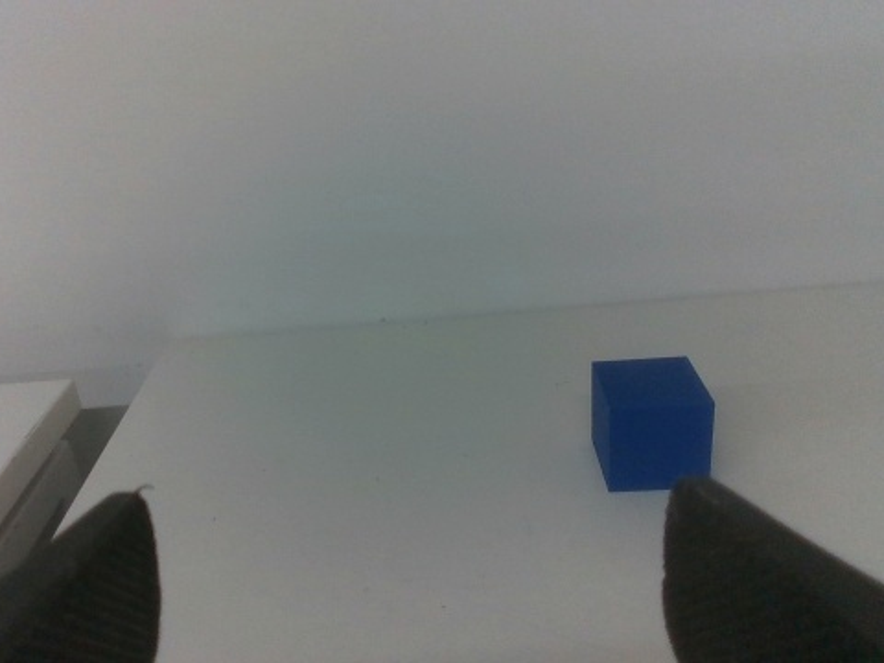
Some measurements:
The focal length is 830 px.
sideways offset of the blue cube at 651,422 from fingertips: 12.5 cm to the right.
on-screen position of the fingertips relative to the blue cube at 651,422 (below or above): Below.
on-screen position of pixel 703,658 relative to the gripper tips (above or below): Below.
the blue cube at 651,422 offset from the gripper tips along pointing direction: 25.7 cm.
